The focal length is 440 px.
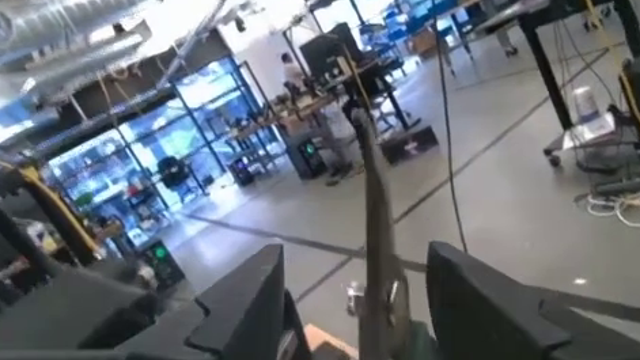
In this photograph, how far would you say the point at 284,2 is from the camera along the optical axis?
5.68 m

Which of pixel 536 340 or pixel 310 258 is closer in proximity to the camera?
pixel 536 340

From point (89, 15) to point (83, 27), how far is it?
165 millimetres

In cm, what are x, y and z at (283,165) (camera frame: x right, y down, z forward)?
(-51.5, -20.8, 619.6)

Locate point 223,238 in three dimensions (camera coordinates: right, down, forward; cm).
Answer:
(-105.2, 63.8, 479.5)

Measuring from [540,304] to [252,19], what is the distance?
20.045 ft

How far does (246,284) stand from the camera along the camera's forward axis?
7.9cm

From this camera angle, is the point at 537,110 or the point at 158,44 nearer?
the point at 537,110

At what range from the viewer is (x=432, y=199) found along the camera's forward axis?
3159 mm

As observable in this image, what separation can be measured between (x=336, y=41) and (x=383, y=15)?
1582 millimetres

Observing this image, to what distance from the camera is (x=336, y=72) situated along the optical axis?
4.45 meters

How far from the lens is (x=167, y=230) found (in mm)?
5820

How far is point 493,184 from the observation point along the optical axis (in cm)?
290.2

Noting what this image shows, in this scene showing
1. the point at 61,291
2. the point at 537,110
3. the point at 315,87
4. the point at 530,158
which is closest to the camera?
the point at 61,291

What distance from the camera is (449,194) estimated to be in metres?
3.10

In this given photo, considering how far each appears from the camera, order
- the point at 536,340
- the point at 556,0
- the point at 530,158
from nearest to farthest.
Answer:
the point at 536,340 < the point at 556,0 < the point at 530,158

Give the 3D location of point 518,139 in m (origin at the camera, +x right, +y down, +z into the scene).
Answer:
(1.518, -0.311, 3.378)

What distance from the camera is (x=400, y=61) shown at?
18.435 feet

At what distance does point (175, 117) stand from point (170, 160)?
0.58 metres

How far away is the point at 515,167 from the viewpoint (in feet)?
9.68

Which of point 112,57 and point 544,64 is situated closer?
point 544,64

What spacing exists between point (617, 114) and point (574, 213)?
0.77 meters
